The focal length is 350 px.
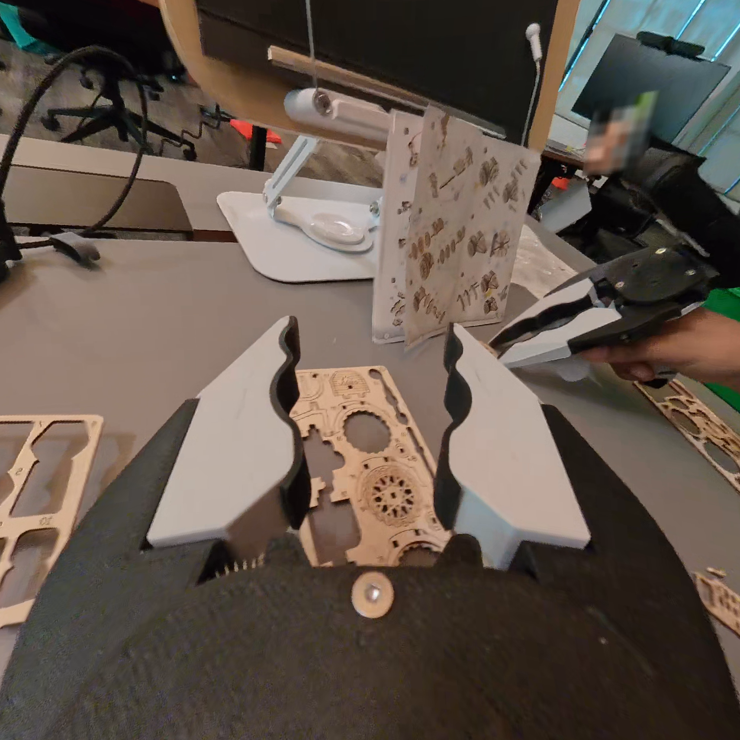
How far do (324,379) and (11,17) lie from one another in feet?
12.309

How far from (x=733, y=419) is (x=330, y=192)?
1.883 ft

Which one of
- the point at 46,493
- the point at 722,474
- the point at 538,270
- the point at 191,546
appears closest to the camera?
the point at 191,546

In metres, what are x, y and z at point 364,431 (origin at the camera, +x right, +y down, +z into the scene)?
(-0.003, 0.039, 0.230)

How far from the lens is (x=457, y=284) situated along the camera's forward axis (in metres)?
0.321

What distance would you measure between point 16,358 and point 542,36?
17.48 inches

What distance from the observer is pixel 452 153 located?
0.796 feet

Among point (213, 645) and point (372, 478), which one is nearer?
point (213, 645)

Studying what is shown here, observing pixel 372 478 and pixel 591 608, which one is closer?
pixel 591 608

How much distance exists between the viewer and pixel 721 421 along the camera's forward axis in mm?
378

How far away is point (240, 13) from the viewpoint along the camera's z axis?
0.174m

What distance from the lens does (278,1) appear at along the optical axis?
0.180 metres

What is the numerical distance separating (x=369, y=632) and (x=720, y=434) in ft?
1.592

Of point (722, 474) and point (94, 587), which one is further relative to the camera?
point (722, 474)

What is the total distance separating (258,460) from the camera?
3.01 inches

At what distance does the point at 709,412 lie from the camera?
0.383 m

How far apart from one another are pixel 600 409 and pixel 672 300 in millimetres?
124

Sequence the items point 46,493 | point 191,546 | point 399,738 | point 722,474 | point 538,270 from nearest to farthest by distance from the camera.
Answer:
1. point 399,738
2. point 191,546
3. point 46,493
4. point 722,474
5. point 538,270

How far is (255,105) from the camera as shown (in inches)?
7.92

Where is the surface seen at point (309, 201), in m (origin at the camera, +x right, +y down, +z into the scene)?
(-0.075, -0.211, 0.428)

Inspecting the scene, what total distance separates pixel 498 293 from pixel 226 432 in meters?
0.339

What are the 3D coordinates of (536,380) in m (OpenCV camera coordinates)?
(0.160, 0.009, 0.328)

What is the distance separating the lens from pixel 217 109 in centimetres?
278.7
